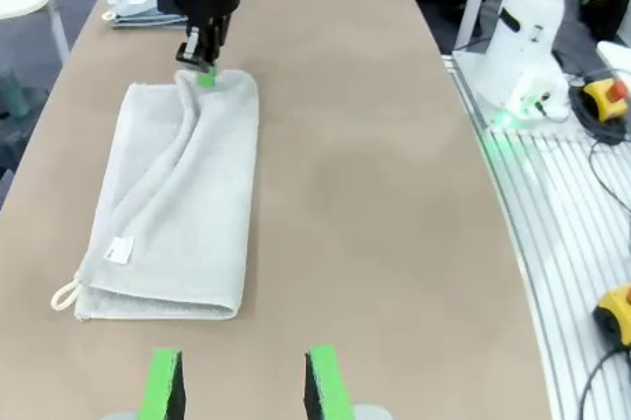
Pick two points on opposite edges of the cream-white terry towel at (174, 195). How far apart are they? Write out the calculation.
Physical size ≈ 17.4 cm
Opposite edges: (102, 189), (251, 203)
Size in the image = sqrt((251 - 102)^2 + (203 - 189)^2) = 150 px
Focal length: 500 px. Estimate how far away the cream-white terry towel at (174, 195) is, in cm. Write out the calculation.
Depth = focal length * physical size / size in the image = 500 * 17.4 / 150 = 58.0 cm
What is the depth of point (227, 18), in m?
0.535
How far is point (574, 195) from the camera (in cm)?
73.7
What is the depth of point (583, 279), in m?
0.643
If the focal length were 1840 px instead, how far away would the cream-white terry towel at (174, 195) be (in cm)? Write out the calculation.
Depth = focal length * physical size / size in the image = 1840 * 17.4 / 150 = 213.4 cm
